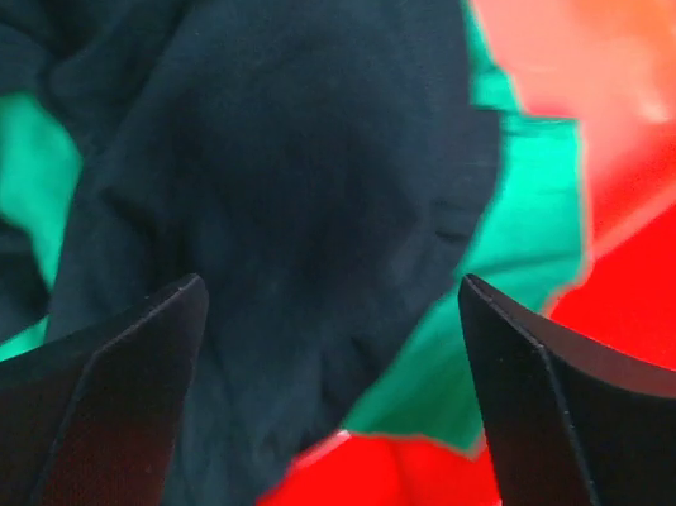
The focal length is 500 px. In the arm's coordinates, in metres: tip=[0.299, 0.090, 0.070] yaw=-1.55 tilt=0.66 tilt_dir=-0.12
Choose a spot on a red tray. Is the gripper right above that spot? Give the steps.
Red tray: pixel (662, 295)
Where the gripper would land: (322, 251)
Error right in the image ≈ 0.126 m
Error up in the image ≈ -0.016 m
Image right, in the arm's axes = (cos(yaw), sin(yaw)) = (cos(-1.55), sin(-1.55)) = (0.021, -1.000)
Image up, in the arm's axes = (-sin(yaw), cos(yaw)) = (1.000, 0.021)
Move = error right * image right + error up * image up = 0.126 * (0.021, -1.000) + (-0.016) * (1.000, 0.021) = (-0.013, -0.126) m
Target = tip + move = (0.299, 0.090) + (-0.013, -0.126) = (0.286, -0.036) m
Distance to move = sqrt((-0.013)^2 + (-0.126)^2) = 0.127 m
Lined up (within 0.02 m)? 0.127 >= 0.02, so no
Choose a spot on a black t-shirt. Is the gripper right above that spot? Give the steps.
Black t-shirt: pixel (258, 156)
Where the gripper would land: (322, 251)
Error right in the image ≈ -0.022 m
Error up in the image ≈ 0.035 m
Image right, in the arm's axes = (cos(yaw), sin(yaw)) = (cos(-1.55), sin(-1.55)) = (0.021, -1.000)
Image up, in the arm's axes = (-sin(yaw), cos(yaw)) = (1.000, 0.021)
Move = error right * image right + error up * image up = -0.022 * (0.021, -1.000) + 0.035 * (1.000, 0.021) = (0.035, 0.023) m
Target = tip + move = (0.299, 0.090) + (0.035, 0.023) = (0.334, 0.113) m
Distance to move = sqrt(0.035^2 + 0.023^2) = 0.042 m
Lined up (within 0.02 m)? 0.042 >= 0.02, so no
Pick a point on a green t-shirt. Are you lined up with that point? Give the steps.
Green t-shirt: pixel (527, 276)
Where the gripper would land: (322, 251)
Error right in the image ≈ 0.086 m
Error up in the image ≈ -0.016 m
Image right, in the arm's axes = (cos(yaw), sin(yaw)) = (cos(-1.55), sin(-1.55)) = (0.021, -1.000)
Image up, in the arm's axes = (-sin(yaw), cos(yaw)) = (1.000, 0.021)
Move = error right * image right + error up * image up = 0.086 * (0.021, -1.000) + (-0.016) * (1.000, 0.021) = (-0.014, -0.086) m
Target = tip + move = (0.299, 0.090) + (-0.014, -0.086) = (0.285, 0.004) m
Distance to move = sqrt((-0.014)^2 + (-0.086)^2) = 0.087 m
Lined up (within 0.02 m)? 0.087 >= 0.02, so no
